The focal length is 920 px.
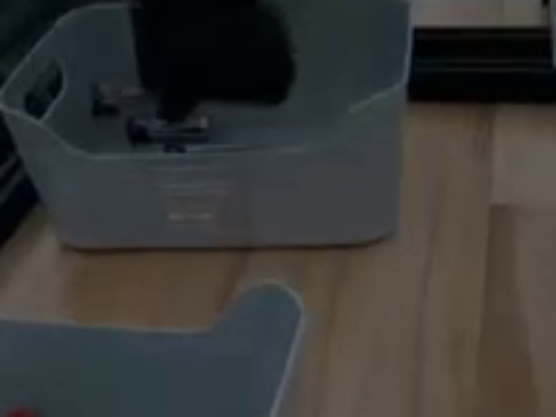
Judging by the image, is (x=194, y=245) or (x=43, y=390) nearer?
(x=43, y=390)

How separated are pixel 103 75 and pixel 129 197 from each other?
12.4 centimetres

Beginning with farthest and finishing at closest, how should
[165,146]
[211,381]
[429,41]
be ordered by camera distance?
[429,41] > [165,146] > [211,381]

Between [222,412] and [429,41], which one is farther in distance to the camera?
[429,41]

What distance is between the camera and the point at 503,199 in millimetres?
471

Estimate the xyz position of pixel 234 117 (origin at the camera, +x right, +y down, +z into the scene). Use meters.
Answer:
(-0.025, -0.052, 0.546)

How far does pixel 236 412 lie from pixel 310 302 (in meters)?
0.106

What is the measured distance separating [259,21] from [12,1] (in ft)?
9.371

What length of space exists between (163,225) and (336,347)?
11.3cm

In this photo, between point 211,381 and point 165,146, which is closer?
point 211,381

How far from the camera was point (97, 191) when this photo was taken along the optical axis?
443 mm

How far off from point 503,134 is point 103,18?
236 mm

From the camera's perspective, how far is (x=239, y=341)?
302 mm

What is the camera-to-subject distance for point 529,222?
0.452m

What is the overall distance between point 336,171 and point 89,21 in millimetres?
192

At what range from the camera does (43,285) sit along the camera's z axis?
44.7 centimetres

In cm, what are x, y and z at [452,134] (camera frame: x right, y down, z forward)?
(10.1, -4.2, 53.5)

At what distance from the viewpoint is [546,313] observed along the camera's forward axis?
393mm

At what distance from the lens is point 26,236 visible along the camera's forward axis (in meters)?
0.485

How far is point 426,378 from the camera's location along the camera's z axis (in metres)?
0.365

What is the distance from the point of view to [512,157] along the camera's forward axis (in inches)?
19.95

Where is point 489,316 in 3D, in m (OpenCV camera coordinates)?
(0.092, 0.047, 0.395)

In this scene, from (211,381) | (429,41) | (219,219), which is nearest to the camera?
(211,381)
